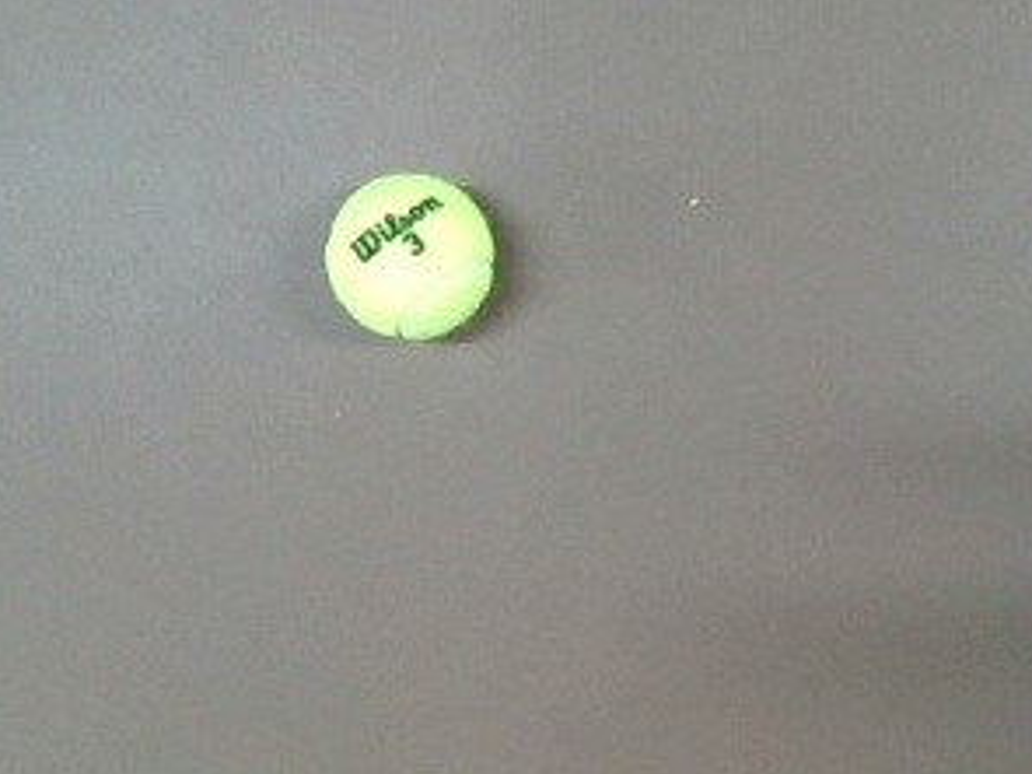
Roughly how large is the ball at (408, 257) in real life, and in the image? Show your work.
Actual span ≈ 7.1 cm
Endpoints: (323, 257), (498, 257)
Span in pixels = 498 - 323 = 175 px
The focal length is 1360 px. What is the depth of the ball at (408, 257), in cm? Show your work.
Depth = focal length · actual span / span in pixels = 1360 · 7.1 / 175 = 55.2 cm
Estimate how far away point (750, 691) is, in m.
0.615
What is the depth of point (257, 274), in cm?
59.9
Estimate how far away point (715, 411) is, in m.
0.603
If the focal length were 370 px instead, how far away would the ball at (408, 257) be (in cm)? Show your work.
Depth = focal length · actual span / span in pixels = 370 · 7.1 / 175 = 15.0 cm
